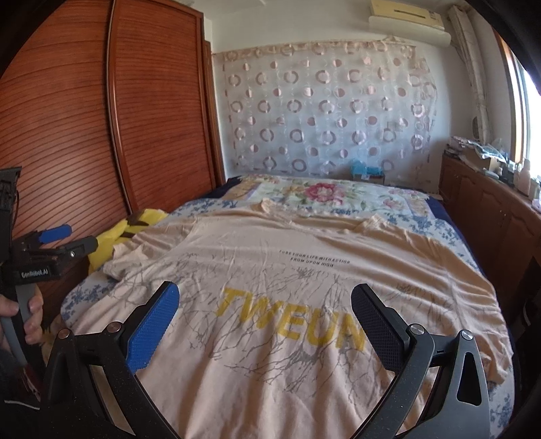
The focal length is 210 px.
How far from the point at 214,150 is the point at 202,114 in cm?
27.9

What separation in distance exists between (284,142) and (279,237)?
1.946 metres

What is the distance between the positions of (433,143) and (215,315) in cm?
233.3

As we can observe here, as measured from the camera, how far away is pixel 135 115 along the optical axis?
754 millimetres

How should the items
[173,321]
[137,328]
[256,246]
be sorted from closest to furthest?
[137,328]
[173,321]
[256,246]

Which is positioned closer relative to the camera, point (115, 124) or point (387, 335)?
point (387, 335)

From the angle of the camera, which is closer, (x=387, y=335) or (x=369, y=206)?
(x=387, y=335)

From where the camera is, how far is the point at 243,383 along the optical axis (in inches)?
5.84

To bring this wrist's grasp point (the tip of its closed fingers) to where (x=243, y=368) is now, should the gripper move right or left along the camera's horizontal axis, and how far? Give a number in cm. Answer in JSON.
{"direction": "left", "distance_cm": 2.1}

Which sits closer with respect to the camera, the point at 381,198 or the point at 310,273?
the point at 310,273

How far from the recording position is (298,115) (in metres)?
1.898

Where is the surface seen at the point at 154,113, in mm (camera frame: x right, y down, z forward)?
(-570, -572, 860)

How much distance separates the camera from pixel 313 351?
0.174 metres

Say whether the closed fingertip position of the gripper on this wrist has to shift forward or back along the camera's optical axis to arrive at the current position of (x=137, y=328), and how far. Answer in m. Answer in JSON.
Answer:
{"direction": "back", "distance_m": 0.064}

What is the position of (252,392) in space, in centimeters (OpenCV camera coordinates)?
(-1.0, 14.8, 13.9)

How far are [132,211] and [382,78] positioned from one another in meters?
2.267

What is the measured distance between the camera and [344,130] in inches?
71.68

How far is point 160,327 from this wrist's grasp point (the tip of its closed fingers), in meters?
0.070

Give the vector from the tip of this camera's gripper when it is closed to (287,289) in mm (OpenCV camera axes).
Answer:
(28, 47, 127)

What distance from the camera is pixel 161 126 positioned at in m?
0.929

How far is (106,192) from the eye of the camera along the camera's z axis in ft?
2.335

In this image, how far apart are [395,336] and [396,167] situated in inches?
86.80

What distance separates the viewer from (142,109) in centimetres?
78.0

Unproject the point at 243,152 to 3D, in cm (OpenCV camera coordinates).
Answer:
(-23.7, -82.3, 230.5)

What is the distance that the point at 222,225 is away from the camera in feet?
1.359

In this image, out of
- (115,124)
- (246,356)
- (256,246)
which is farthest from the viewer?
(115,124)

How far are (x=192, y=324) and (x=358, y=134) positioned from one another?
2.128 m
